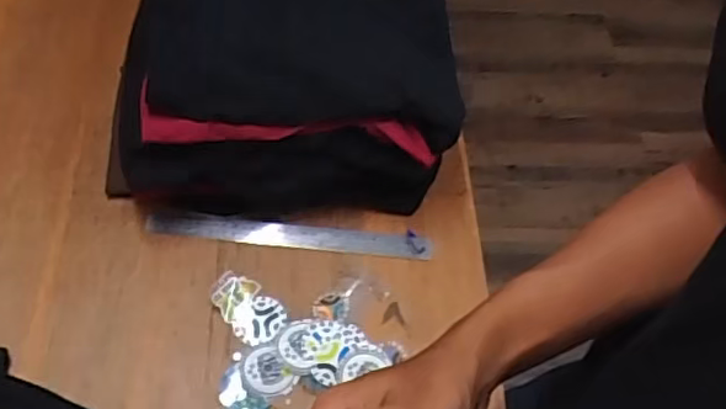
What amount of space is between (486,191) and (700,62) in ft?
2.88

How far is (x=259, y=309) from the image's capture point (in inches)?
30.33

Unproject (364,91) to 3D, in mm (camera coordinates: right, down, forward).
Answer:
(2, -117, 743)

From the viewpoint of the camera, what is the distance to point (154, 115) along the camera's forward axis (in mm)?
704

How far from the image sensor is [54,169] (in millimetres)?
847

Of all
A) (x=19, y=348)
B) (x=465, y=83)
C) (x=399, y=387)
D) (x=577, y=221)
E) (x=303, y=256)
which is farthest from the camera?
(x=465, y=83)

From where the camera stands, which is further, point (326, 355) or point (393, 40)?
point (393, 40)

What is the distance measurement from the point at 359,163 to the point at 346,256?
0.385ft

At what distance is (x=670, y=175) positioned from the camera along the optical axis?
0.47 metres

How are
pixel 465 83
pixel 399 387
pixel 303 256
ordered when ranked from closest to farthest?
pixel 399 387 → pixel 303 256 → pixel 465 83

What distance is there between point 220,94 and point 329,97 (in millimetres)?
110

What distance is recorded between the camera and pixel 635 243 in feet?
1.47

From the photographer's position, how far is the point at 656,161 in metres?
1.91

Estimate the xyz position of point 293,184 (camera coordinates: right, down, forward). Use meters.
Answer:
(-0.075, -0.022, 0.771)

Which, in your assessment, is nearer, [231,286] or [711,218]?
[711,218]

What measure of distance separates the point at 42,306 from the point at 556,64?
67.07 inches

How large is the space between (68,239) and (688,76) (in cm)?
185.7

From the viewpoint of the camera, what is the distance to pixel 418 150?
747 millimetres

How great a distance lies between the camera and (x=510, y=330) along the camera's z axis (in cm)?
42.2

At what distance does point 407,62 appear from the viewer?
851mm

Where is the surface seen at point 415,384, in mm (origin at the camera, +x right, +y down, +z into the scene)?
(28, 95, 378)

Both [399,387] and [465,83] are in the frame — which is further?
[465,83]

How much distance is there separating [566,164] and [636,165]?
0.19m
